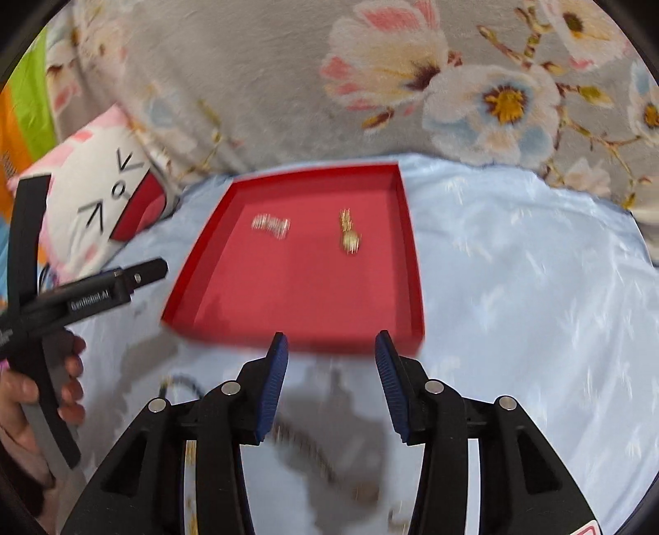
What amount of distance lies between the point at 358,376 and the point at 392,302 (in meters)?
0.08

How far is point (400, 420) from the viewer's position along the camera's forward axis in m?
0.07

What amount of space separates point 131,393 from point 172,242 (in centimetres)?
26.2

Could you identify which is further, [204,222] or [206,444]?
[204,222]

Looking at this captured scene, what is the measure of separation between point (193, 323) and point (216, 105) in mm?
364

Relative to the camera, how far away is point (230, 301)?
27.2cm

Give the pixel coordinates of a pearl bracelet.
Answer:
[271,225]

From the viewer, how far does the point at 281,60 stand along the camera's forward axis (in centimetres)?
26.4

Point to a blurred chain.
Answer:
[313,453]

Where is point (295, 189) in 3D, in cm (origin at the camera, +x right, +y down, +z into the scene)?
(-5.2, -12.7, 35.5)

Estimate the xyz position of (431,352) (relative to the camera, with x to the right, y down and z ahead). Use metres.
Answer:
(0.089, 0.067, 0.206)

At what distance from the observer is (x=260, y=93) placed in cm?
31.7

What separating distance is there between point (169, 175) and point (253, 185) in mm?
324

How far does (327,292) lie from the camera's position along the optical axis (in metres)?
0.26

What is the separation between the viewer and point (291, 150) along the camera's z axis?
0.41 m

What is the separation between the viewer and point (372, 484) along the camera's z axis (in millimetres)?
140

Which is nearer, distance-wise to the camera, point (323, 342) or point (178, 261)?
point (323, 342)

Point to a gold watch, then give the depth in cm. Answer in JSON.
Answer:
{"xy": [349, 233], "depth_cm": 29.8}

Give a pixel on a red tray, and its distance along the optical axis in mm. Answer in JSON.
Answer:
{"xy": [412, 247], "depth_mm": 232}

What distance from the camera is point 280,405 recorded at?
193 mm

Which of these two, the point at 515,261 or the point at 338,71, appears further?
the point at 338,71
